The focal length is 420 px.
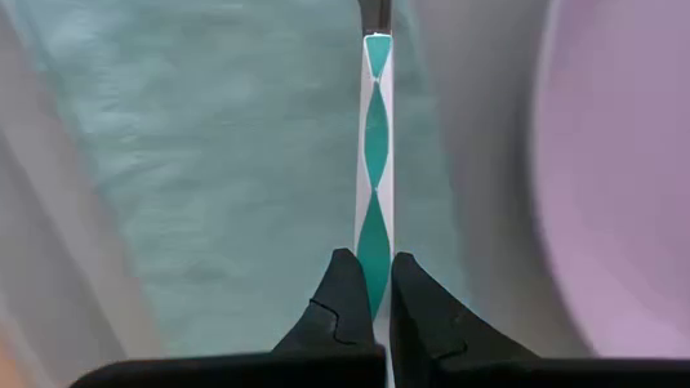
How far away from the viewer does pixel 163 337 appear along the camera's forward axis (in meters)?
0.16

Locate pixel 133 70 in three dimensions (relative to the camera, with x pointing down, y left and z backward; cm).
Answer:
(-4.1, 6.9, -13.8)

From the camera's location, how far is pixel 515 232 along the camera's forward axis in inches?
6.33

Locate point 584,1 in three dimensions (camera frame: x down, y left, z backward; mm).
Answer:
(-63, -79, -136)

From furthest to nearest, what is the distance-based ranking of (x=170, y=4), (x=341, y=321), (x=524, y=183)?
(x=524, y=183), (x=170, y=4), (x=341, y=321)

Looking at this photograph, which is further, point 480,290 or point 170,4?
point 480,290

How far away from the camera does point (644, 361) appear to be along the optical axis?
0.04 m

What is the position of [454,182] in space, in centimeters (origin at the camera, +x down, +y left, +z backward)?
(-0.4, -4.1, -15.6)

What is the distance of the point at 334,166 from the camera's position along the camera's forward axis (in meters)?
0.15

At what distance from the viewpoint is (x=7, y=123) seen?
0.14 metres

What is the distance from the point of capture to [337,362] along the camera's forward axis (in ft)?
0.12

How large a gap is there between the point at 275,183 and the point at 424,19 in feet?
0.25

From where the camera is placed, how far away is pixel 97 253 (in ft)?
0.49

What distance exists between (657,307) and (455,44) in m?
0.13

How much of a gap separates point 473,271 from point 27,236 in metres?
0.16

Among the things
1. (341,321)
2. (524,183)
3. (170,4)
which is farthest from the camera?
(524,183)

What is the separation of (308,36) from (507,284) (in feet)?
0.39

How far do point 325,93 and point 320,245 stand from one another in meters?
0.06

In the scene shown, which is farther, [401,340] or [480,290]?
[480,290]

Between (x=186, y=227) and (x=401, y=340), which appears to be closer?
(x=401, y=340)

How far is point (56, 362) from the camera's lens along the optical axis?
0.479 ft

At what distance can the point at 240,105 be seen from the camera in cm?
14.3
